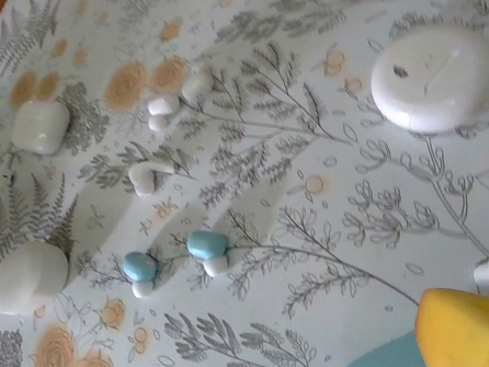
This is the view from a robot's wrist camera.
1. Suppose a robot drags the round white disc a little to the left. Relative to the image, is that away from the centre or toward the centre?
Options: away from the centre | toward the centre
toward the centre
2. If this image were projected onto a see-through screen, is the round white disc on the left or right for viewers on the projector's side?
Options: right | left
right
